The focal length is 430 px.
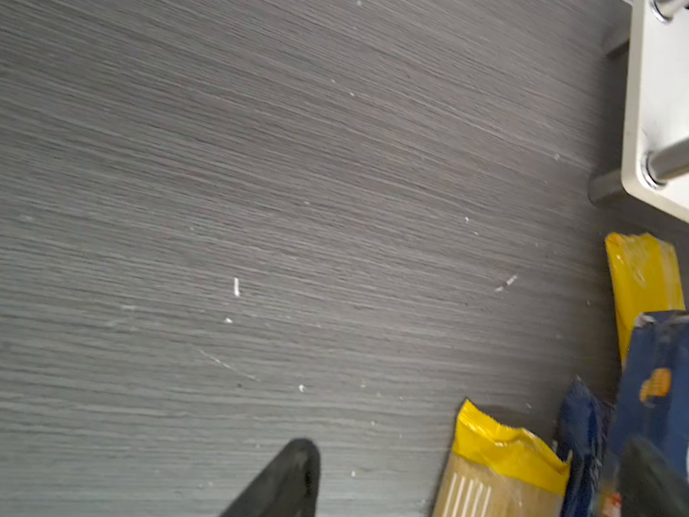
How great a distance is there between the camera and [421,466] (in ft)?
0.932

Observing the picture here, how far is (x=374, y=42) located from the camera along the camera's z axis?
0.325m

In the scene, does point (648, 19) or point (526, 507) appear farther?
point (648, 19)

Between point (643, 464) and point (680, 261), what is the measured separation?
1.317ft

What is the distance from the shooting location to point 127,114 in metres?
0.285

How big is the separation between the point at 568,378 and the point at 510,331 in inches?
2.51

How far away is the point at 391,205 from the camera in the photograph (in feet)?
1.008

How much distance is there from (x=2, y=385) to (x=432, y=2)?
349 millimetres

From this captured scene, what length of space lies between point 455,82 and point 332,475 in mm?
277

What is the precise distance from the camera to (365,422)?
282 mm

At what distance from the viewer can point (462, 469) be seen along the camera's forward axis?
271 millimetres

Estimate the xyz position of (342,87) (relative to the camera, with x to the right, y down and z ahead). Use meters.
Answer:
(0.001, -0.116, 0.314)

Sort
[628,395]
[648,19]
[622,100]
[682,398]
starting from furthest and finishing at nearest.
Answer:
[622,100], [648,19], [628,395], [682,398]

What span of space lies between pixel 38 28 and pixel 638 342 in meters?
0.391

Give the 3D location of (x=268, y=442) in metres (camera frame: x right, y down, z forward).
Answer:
(-0.037, 0.096, 0.273)

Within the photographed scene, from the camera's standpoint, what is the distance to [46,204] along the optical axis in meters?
0.272

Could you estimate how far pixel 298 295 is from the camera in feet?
0.942

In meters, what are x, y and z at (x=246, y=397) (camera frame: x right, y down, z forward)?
(-0.050, 0.072, 0.275)

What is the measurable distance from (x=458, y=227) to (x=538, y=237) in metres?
0.075

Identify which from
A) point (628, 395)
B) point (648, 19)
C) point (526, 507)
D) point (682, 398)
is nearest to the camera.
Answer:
point (682, 398)

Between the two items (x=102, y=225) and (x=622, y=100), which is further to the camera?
(x=622, y=100)

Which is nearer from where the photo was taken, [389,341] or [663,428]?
[663,428]

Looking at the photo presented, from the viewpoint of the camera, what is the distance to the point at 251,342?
11.00 inches
